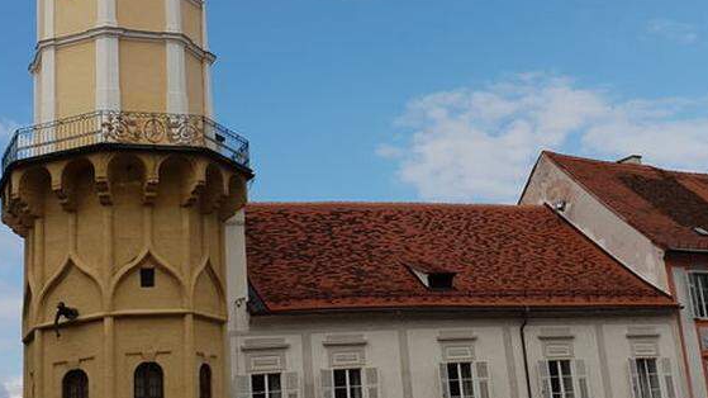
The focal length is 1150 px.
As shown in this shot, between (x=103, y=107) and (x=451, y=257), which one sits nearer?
(x=103, y=107)

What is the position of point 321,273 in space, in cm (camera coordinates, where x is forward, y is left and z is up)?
(3665, 103, -234)

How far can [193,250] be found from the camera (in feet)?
108

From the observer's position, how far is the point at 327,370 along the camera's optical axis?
1363 inches

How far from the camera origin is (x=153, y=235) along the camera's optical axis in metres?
32.7

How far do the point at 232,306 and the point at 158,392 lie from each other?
3788 millimetres

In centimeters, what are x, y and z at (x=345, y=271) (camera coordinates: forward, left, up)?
(3698, 27, -233)

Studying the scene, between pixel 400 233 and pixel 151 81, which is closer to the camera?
pixel 151 81

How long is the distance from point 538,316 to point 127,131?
571 inches

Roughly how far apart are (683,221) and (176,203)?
65.8 feet

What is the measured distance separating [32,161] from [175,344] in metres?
6.50

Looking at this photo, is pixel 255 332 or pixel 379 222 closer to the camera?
pixel 255 332

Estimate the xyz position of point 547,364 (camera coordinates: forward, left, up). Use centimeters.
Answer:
(3723, -630, -537)

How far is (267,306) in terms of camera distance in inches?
1354

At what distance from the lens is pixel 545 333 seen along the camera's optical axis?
3751cm

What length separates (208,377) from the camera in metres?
32.8

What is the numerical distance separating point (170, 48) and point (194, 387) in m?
9.94

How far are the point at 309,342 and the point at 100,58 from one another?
10.3 meters

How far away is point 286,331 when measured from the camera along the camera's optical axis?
113 ft

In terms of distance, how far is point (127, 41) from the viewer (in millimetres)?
33933

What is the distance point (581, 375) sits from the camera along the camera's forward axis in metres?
37.6
